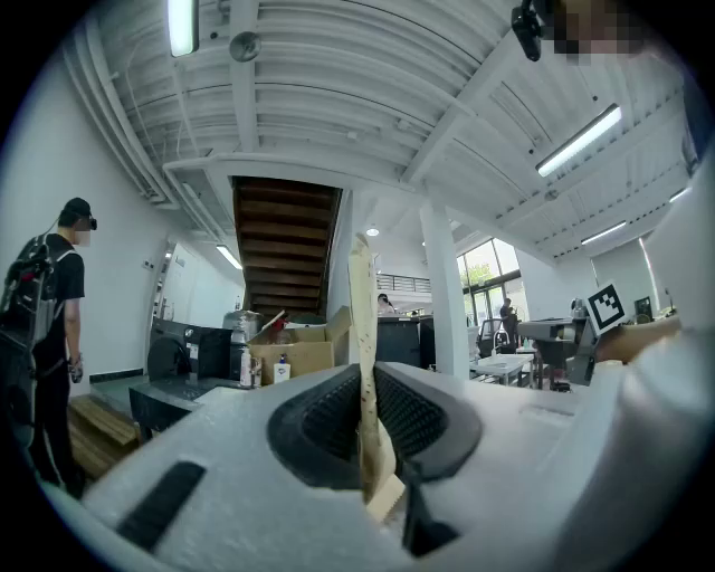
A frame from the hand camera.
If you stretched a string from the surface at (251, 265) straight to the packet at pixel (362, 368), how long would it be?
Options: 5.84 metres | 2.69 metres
2.69 metres
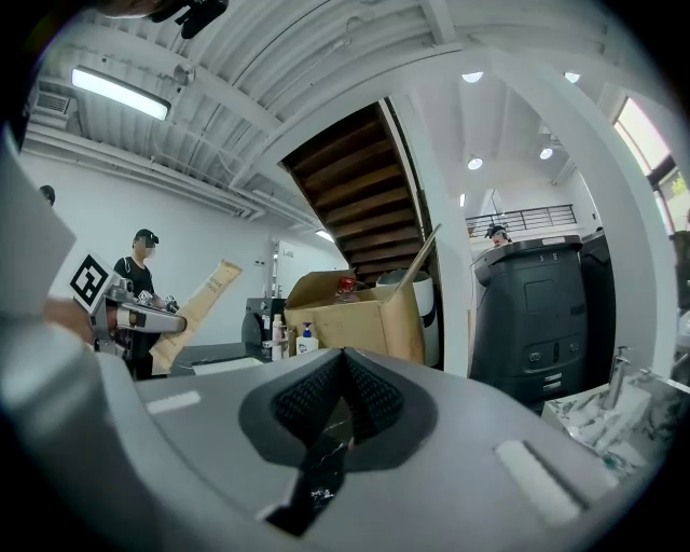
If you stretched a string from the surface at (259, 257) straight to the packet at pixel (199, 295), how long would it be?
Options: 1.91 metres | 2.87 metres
2.87 metres
